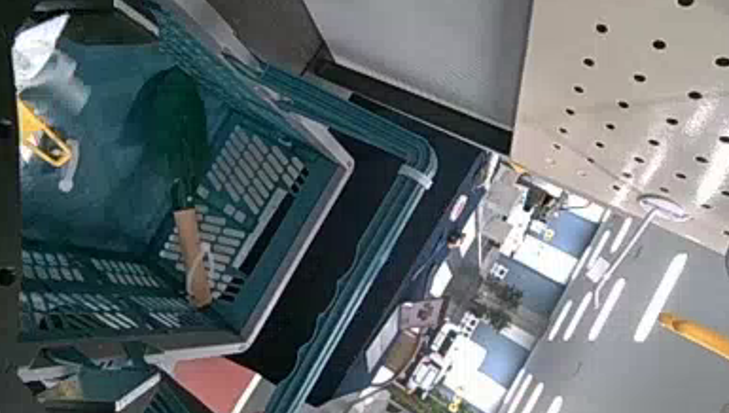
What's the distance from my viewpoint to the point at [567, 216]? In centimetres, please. 513.3 centimetres
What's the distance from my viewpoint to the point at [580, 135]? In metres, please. 0.320 metres
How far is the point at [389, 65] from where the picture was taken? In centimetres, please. 45.3 centimetres
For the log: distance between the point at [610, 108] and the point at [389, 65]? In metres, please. 0.244 metres
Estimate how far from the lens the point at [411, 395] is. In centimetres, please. 654.9 centimetres
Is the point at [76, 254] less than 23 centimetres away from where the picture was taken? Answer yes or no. no
